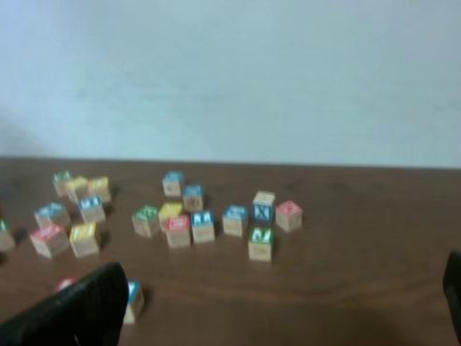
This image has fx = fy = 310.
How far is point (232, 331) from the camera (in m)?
0.334
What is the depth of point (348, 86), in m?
0.590
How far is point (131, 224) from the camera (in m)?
0.487
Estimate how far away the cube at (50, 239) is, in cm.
44.3
